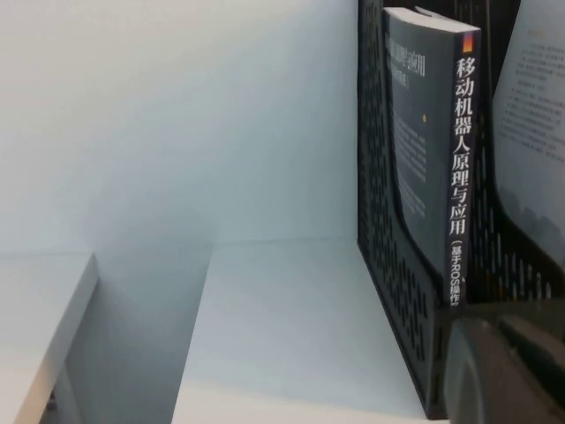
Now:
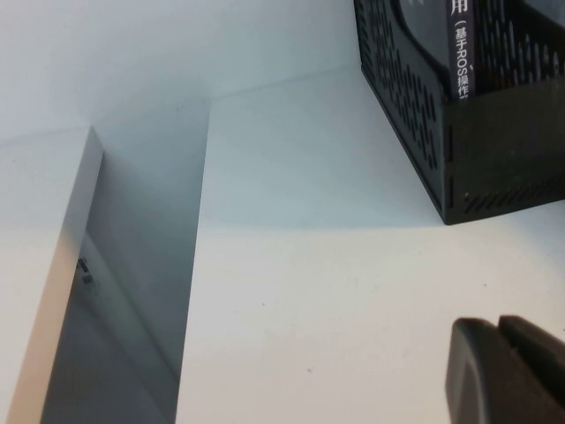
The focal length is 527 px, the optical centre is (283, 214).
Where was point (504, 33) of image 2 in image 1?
[492, 241]
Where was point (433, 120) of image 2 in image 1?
[424, 316]
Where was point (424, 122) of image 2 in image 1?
[415, 314]
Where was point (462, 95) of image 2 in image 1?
[453, 302]
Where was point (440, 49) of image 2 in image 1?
[437, 258]
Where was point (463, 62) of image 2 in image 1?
[457, 274]
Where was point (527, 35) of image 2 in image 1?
[512, 249]
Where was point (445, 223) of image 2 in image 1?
[428, 416]
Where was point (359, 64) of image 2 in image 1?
[356, 238]
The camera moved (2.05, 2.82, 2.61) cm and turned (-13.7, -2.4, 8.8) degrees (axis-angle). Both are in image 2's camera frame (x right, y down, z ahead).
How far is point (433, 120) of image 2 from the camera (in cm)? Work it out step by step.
Same point in image 1: (424, 316)
Lens distortion: small
Without the rotation = (424, 316) rotated by (13.7, 2.4, -8.8) degrees = (450, 165)
Disparity in y = 165 - 120 = 45 px
Pixels from centre = 165 - 214 = -49 px
Depth = (focal length * move down - pixels from centre * move ahead) / disparity = (527 * 2.82 - (-49) * 2.61) / 45 = (1486.14 - (-127.89)) / 45 = 1614.03 / 45 = 35.9 cm
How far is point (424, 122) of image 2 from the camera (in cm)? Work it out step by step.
Same point in image 1: (415, 314)
Lens distortion: small
Without the rotation = (415, 314) rotated by (13.7, 2.4, -8.8) degrees = (441, 165)
Disparity in y = 165 - 122 = 43 px
Pixels from centre = 165 - 214 = -49 px
Depth = (focal length * move down - pixels from centre * move ahead) / disparity = (527 * 2.82 - (-49) * 2.61) / 43 = (1486.14 - (-127.89)) / 43 = 1614.03 / 43 = 37.5 cm
